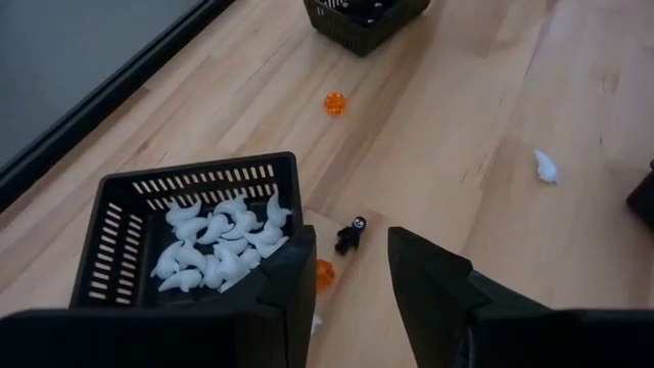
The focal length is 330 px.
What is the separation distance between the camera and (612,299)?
25.5 centimetres

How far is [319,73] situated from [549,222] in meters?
0.279

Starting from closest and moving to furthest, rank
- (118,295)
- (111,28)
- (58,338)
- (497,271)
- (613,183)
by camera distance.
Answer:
(58,338), (118,295), (497,271), (613,183), (111,28)

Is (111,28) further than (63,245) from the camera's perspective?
Yes

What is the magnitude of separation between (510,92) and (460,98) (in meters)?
0.058

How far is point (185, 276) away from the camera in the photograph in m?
0.258

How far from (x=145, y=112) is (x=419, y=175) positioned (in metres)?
0.299

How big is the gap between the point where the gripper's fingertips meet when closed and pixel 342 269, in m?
0.169

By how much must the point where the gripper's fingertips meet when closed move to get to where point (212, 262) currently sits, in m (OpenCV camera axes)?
(-0.104, 0.041, 0.155)

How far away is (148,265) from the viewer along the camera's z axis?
0.273 m

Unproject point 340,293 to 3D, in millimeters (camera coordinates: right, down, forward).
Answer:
(9, 85, 263)

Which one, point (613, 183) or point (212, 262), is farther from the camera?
point (613, 183)

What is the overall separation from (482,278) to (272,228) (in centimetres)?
22.2

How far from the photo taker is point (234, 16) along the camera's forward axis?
1.445ft

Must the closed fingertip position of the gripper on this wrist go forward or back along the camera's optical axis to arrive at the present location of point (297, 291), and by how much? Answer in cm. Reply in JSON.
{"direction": "back", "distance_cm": 4.2}

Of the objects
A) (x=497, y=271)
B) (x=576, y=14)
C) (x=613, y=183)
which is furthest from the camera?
(x=576, y=14)

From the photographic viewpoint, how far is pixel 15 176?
0.309 metres

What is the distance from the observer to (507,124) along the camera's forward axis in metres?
0.342

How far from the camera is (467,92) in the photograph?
1.196 ft

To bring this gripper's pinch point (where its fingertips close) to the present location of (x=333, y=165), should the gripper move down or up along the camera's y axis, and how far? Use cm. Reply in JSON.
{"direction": "up", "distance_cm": 4.0}

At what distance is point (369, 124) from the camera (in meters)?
0.345

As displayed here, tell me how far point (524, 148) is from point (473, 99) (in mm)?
75

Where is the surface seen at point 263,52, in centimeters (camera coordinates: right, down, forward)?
(-8.1, -16.5, 40.4)

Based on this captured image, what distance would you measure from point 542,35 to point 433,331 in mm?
470

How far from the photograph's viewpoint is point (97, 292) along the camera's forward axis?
228mm

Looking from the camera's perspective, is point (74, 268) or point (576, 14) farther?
point (576, 14)

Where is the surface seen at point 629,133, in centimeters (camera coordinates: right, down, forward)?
(30.5, -5.4, 33.2)
